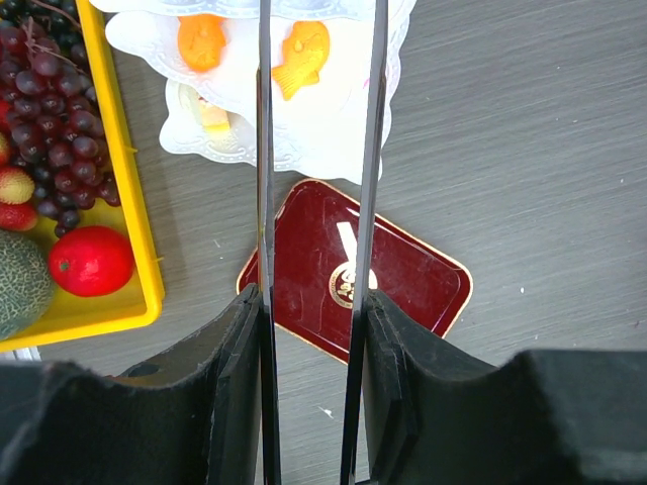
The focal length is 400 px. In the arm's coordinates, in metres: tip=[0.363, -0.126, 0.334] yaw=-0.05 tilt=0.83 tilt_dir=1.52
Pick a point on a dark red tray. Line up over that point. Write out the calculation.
Dark red tray: pixel (430, 285)
Where the gripper would land: (315, 247)
Error right in the image: about 0.135 m
Error up in the image: about -0.045 m
Image right, in the arm's axes = (cos(yaw), sin(yaw)) = (cos(-0.05), sin(-0.05)) = (0.999, -0.050)
Image up, in the arm's axes = (-sin(yaw), cos(yaw)) = (0.050, 0.999)
Move = error right * image right + error up * image up = 0.135 * (0.999, -0.050) + (-0.045) * (0.050, 0.999) = (0.133, -0.052) m
New position = tip + move = (0.363, -0.126) + (0.133, -0.052) = (0.496, -0.178) m
Length of the move = sqrt(0.133^2 + (-0.052)^2) = 0.143 m
Already lined up (within 0.02 m)? 0.143 >= 0.02, so no
